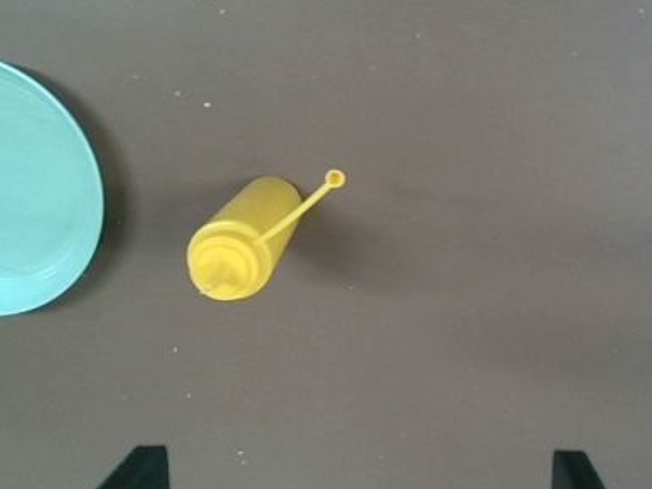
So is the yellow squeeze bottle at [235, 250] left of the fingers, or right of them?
It's left for the yellow squeeze bottle at [235, 250].
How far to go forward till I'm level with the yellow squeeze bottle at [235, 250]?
Around 19.9 cm forward.
